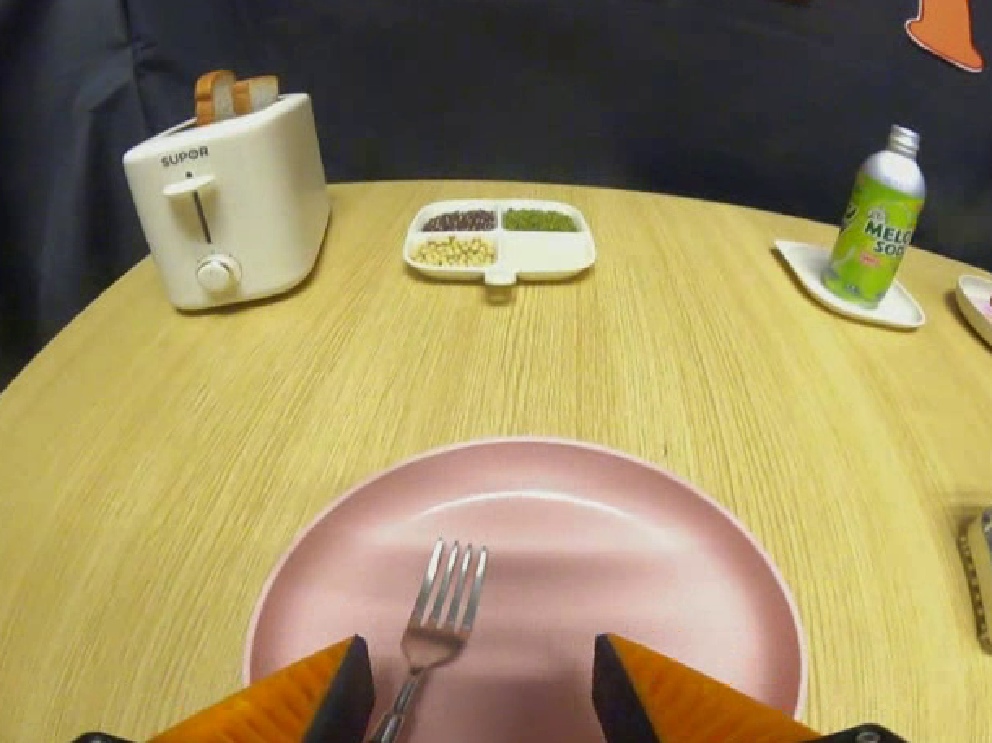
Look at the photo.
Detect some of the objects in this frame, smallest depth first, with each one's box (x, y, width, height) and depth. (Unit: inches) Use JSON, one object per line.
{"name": "bread slice", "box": [194, 68, 42, 57], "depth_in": 11.5}
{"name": "green bottle", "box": [821, 125, 104, 182], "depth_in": 12.4}
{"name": "white toaster", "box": [122, 93, 208, 216], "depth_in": 12.4}
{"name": "white saucer", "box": [774, 241, 151, 89], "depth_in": 15.0}
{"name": "white divided tray", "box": [403, 198, 194, 88], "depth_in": 16.2}

